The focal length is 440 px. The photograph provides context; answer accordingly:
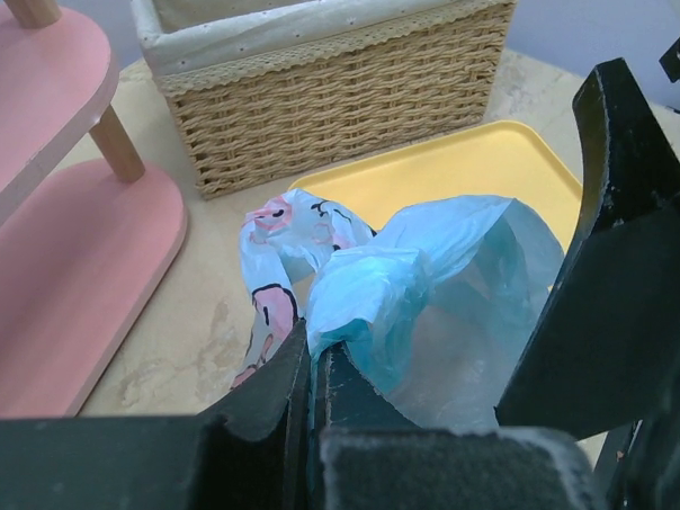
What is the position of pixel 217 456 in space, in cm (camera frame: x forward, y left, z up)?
(3.9, 1.1, -1.8)

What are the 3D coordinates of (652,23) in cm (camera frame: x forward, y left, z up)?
(54.0, -38.8, 28.8)

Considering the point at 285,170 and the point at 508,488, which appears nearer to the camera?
the point at 508,488

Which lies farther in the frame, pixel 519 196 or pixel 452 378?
pixel 519 196

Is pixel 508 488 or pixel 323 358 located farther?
pixel 323 358

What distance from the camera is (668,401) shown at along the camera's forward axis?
0.114 m

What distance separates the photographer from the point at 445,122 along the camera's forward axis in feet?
1.708

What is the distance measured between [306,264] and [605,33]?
0.619m

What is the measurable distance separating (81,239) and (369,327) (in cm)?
40.1

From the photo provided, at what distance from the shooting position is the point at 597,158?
133 mm

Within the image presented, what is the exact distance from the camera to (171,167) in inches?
19.94

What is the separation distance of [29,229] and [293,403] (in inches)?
18.05

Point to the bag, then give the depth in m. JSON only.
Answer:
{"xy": [360, 287], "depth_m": 0.120}

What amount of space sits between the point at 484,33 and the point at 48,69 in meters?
0.385

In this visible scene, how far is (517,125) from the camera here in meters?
0.525

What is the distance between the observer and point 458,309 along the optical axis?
0.592ft

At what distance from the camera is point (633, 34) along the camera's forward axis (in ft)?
1.836

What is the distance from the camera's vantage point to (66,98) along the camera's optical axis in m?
0.279
